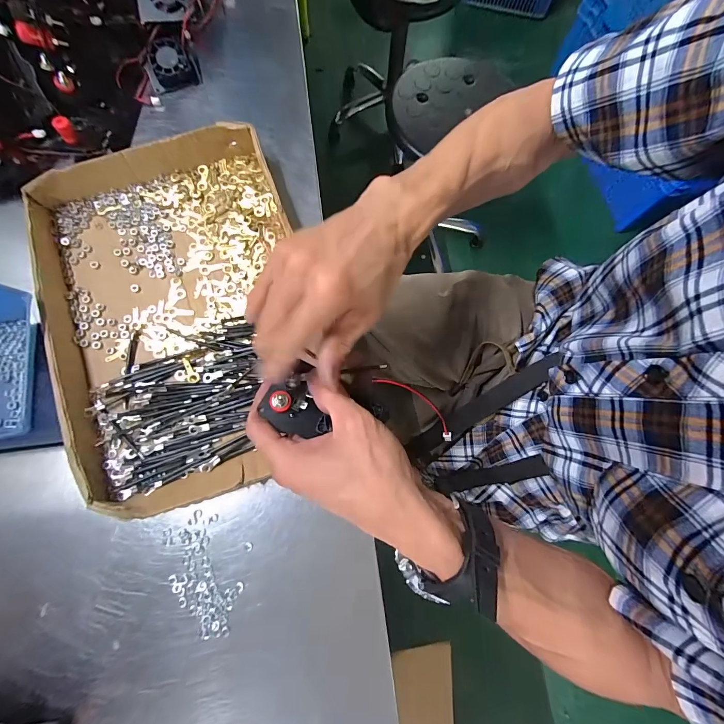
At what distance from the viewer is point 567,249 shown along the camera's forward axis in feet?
5.797

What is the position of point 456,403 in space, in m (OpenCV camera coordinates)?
(0.129, 0.057, 0.471)

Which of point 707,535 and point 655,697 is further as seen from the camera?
point 655,697

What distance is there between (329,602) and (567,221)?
1.916 m

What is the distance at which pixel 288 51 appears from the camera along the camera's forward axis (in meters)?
0.403

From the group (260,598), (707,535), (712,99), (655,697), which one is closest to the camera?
(707,535)

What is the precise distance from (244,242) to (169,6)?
0.929ft

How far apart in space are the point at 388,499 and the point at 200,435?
0.180 m

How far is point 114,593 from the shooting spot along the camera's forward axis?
0.271 metres

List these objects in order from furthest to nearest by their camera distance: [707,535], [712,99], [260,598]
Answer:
1. [260,598]
2. [712,99]
3. [707,535]

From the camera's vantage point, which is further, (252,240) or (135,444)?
(252,240)

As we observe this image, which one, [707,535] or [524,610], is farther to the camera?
[524,610]

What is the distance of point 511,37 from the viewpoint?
1537 millimetres

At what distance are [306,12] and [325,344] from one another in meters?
1.793

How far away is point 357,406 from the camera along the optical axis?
229 millimetres

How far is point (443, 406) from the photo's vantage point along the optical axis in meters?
0.474

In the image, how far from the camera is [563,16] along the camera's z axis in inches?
59.41

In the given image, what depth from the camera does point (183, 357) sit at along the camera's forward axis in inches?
12.34

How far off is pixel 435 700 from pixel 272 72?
966 millimetres

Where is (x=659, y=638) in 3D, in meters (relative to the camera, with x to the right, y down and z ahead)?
(0.181, 0.169, 0.209)

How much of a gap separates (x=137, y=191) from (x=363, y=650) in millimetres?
560

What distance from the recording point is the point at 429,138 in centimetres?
74.7

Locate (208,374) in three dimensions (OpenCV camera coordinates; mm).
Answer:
(-138, 11, 307)
